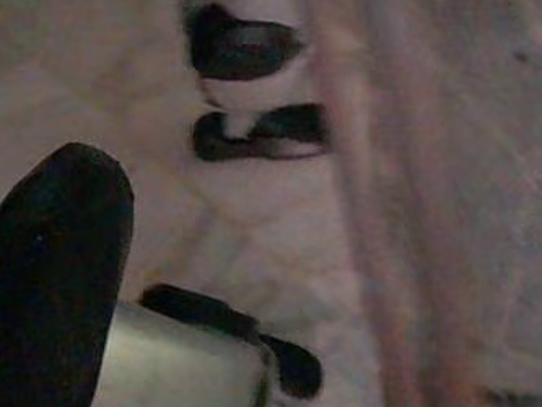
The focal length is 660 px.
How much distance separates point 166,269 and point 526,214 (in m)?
0.428

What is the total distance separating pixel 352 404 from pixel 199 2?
19.16 inches

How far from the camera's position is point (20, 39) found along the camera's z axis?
2.903 feet

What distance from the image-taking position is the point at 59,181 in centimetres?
8.1

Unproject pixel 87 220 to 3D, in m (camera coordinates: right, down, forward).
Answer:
(-0.022, 0.002, 0.079)

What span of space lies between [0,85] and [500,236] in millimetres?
663

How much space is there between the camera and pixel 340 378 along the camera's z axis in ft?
2.391

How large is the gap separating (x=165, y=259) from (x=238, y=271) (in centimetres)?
8.9

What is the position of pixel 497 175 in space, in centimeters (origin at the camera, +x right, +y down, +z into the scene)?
(27.4, -3.5, 78.5)

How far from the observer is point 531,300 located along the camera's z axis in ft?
2.423

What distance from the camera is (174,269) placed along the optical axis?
782mm

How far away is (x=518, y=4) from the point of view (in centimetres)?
83.9

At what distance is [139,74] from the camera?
85.8 cm

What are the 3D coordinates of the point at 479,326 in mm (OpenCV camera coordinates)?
(230, 135, 732)

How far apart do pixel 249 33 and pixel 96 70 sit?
515mm

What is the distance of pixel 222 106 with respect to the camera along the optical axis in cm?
49.8

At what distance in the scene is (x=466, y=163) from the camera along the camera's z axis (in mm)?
790
